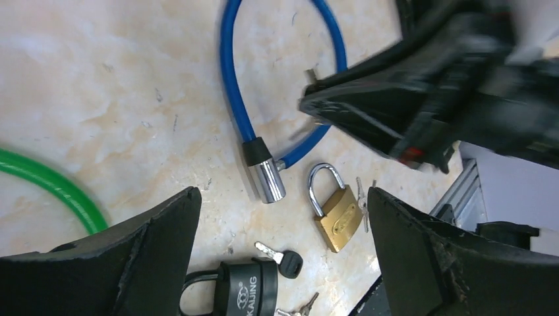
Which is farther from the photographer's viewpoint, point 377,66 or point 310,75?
point 310,75

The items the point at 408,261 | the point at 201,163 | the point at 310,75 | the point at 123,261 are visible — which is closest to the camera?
the point at 123,261

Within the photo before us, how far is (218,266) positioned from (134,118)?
139mm

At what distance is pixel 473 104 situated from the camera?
144 millimetres

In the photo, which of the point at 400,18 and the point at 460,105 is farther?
the point at 400,18

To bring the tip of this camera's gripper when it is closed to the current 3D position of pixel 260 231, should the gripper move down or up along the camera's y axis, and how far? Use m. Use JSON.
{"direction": "down", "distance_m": 0.052}

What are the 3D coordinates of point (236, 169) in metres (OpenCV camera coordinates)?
(-0.044, 0.011, 0.264)

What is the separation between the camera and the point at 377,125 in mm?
198

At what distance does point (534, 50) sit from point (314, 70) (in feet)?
0.772

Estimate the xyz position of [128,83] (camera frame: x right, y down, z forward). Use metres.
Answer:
(-0.115, -0.055, 0.210)

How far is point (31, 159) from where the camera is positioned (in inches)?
6.71

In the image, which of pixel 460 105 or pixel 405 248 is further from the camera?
pixel 460 105

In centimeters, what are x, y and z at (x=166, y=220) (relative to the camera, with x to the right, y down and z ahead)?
(-4.3, 2.3, 10.5)

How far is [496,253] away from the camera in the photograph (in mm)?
67

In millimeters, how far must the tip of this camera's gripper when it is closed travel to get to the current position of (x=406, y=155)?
97

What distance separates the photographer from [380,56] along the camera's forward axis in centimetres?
18.5

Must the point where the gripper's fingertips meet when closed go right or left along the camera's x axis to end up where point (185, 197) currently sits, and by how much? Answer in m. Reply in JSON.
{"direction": "left", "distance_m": 0.044}

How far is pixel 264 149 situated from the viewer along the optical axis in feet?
0.854

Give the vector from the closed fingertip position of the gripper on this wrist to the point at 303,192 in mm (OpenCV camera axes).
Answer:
(22, 19, 167)

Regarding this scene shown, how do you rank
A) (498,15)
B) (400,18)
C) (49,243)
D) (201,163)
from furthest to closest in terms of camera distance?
(400,18), (201,163), (49,243), (498,15)

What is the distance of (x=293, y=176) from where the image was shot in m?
0.308

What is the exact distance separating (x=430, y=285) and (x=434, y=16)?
145mm

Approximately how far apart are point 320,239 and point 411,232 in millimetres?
241

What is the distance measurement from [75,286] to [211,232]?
7.45 inches

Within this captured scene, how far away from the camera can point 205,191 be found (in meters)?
0.243

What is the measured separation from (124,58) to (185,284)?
0.573 ft

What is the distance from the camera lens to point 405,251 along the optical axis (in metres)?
0.102
